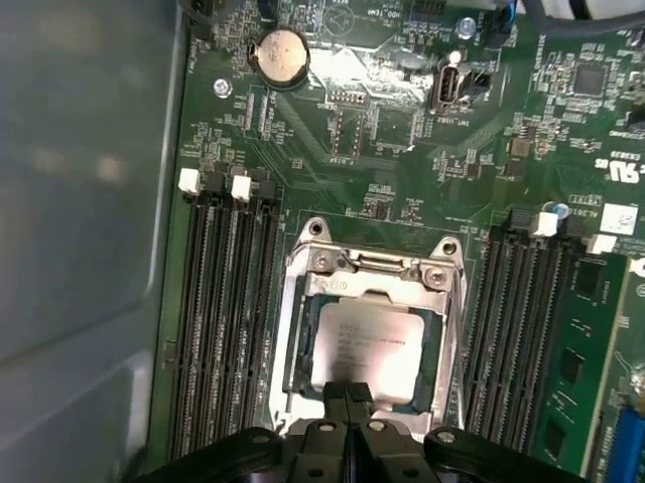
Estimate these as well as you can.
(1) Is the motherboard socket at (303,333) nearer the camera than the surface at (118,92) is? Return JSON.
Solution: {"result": false}
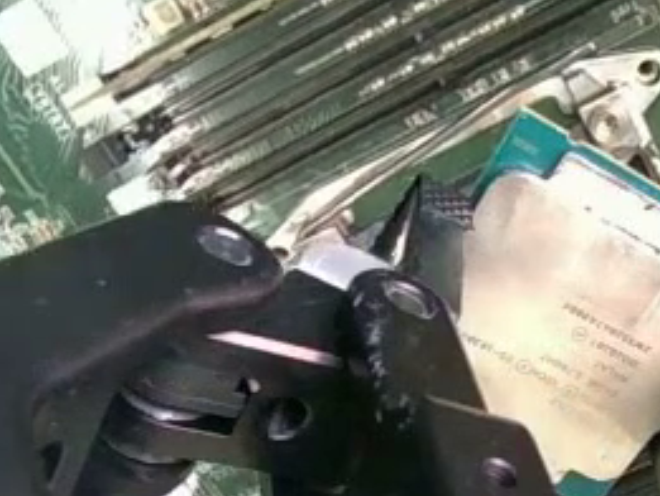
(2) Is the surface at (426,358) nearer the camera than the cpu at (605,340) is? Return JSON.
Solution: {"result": true}
